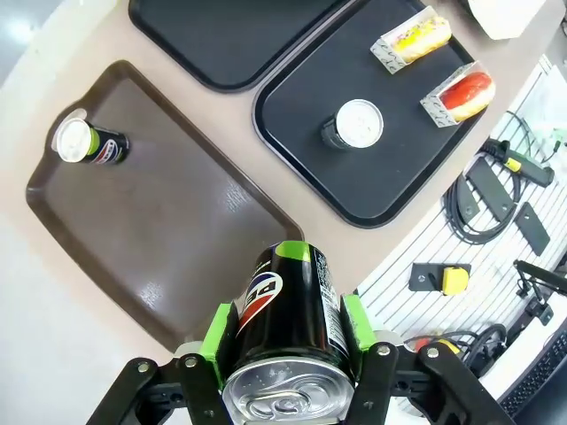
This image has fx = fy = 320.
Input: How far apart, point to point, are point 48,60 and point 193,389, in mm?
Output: Around 577 millimeters
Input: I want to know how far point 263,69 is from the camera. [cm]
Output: Around 41.8 centimeters
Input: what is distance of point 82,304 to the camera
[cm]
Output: Around 47.0 centimeters
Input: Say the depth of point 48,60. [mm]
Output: Around 396 millimeters
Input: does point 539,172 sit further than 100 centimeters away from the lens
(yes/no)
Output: No
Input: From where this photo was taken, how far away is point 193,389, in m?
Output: Around 0.101 meters
